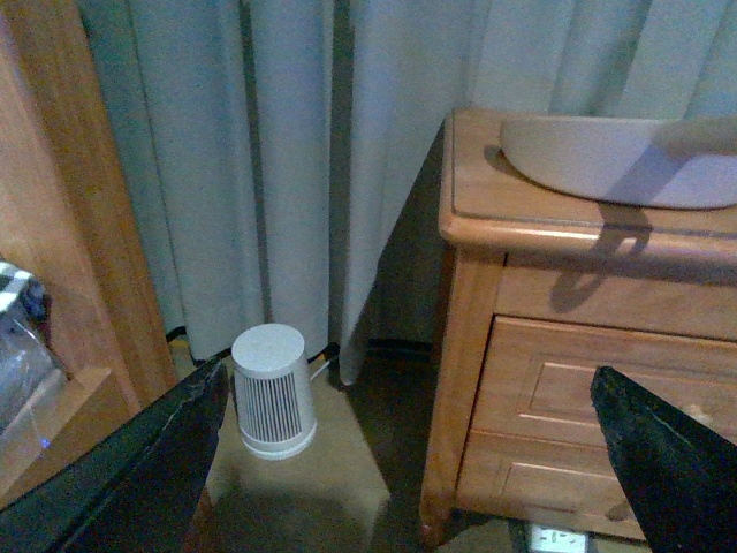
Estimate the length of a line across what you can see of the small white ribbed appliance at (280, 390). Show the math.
Physical size ~ 12.3 cm
Endpoints: (235, 397), (309, 386)
Size in the image = sqrt((309 - 235)**2 + (397 - 386)**2) = 75 px
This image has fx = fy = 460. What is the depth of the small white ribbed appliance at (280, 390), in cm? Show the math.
Distance = focal length * physical size / size in the image = 460 * 12.3 / 75 = 75.4 cm
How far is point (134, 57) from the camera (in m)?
0.63
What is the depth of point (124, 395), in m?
0.38
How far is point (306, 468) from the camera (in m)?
0.75
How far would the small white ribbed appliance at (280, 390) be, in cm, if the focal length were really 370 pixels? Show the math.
Distance = focal length * physical size / size in the image = 370 * 12.3 / 75 = 60.7 cm
